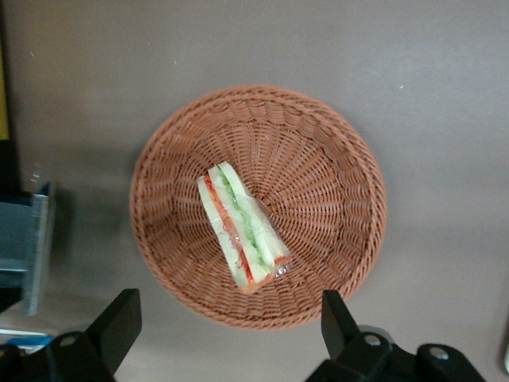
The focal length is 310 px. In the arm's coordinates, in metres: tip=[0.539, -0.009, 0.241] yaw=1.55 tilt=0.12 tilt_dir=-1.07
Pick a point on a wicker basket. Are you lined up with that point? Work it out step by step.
Wicker basket: pixel (334, 159)
Spot straight below the gripper: (264, 196)
Error right in the picture: about 0.082 m
Error up in the picture: about 0.046 m
Picture right, in the arm's axes = (cos(yaw), sin(yaw)) = (cos(1.55), sin(1.55)) = (0.021, 1.000)
Picture up, in the arm's axes = (-sin(yaw), cos(yaw)) = (-1.000, 0.021)
Move = error right * picture right + error up * picture up = 0.082 * (0.021, 1.000) + 0.046 * (-1.000, 0.021) = (-0.044, 0.083) m
New position = tip + move = (0.539, -0.009) + (-0.044, 0.083) = (0.495, 0.074) m
Distance to move = sqrt((-0.044)^2 + 0.083^2) = 0.094 m
Lined up (within 0.02 m)? 0.094 >= 0.02, so no
